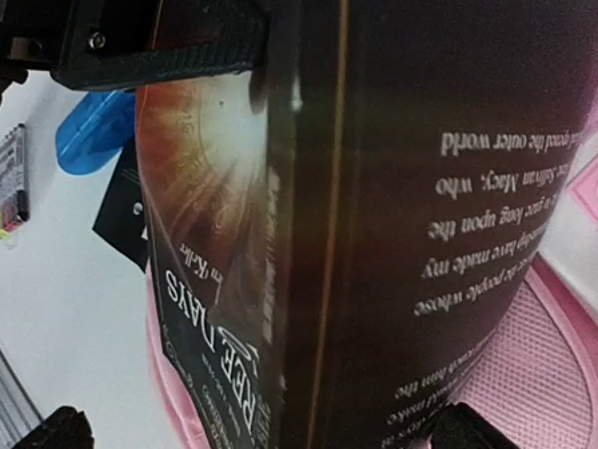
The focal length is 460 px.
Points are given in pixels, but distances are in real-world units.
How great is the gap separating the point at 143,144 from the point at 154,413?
0.300 m

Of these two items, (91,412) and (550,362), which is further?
(91,412)

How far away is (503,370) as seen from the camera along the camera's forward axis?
5.78 inches

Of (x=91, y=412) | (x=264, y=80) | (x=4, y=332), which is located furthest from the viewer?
(x=4, y=332)

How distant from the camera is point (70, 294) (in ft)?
1.460

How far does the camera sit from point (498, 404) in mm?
146

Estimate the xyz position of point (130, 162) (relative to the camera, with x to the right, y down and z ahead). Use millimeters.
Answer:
(-162, -59, 419)

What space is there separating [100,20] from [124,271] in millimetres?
307

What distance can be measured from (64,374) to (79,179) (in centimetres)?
21.5

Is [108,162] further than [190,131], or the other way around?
[108,162]

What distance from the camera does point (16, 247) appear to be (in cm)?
51.0

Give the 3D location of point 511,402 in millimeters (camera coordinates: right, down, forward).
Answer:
(76, 63, 144)

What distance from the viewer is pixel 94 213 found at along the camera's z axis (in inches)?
17.31

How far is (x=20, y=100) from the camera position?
0.557 m

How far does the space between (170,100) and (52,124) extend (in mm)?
442

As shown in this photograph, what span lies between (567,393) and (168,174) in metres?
0.161

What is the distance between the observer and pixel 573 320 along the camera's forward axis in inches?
5.55

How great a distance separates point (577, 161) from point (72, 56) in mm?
180

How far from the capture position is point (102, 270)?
424 mm

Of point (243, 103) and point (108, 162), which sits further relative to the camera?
point (108, 162)

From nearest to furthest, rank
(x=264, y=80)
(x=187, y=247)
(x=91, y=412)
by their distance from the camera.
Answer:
(x=264, y=80)
(x=187, y=247)
(x=91, y=412)

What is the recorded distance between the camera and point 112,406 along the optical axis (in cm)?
39.8

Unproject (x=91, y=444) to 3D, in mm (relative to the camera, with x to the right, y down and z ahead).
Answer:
(-49, 53, 94)
